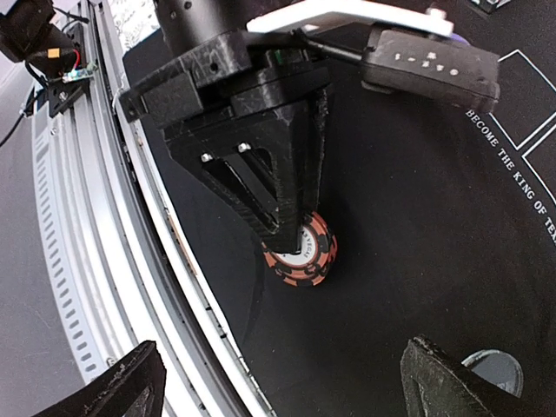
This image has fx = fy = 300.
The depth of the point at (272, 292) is 190 millimetres.
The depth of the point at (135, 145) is 255 millimetres.
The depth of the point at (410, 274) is 174 millimetres.
